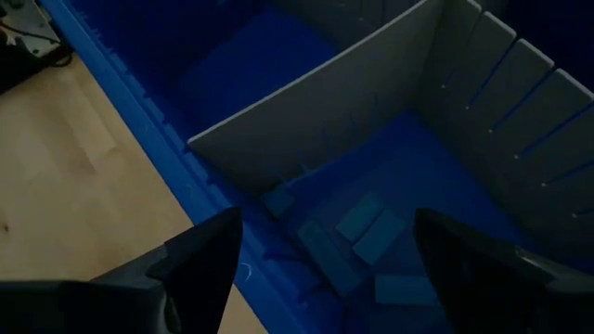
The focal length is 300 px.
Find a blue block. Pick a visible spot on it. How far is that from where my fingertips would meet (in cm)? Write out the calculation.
Where the fingertips would meet: at (328, 219), depth ≈ 10.9 cm
Blue block: at (357, 219), depth ≈ 35.7 cm
Ahead = object depth − fingertip depth = 35.7 − 10.9 = 24.8 cm
Right of the fingertips ≈ 5.9 cm
Down from the fingertips ≈ 4.2 cm
Straight-line distance = √(ahead² + right² + down²) = √(24.8² + 5.9² + 4.2²) = 25.8 cm
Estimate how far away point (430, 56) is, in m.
0.297
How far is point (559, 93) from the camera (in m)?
0.206
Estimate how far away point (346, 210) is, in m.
0.370
